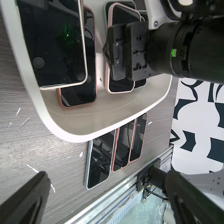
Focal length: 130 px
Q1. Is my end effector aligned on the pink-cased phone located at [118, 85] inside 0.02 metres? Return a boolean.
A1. False

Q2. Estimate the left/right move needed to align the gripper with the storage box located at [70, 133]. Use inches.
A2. 1.5 inches to the left.

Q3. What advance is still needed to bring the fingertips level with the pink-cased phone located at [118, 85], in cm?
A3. About 19.7 centimetres.

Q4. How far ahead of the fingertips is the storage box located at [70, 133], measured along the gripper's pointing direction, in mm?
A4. About 45 millimetres.

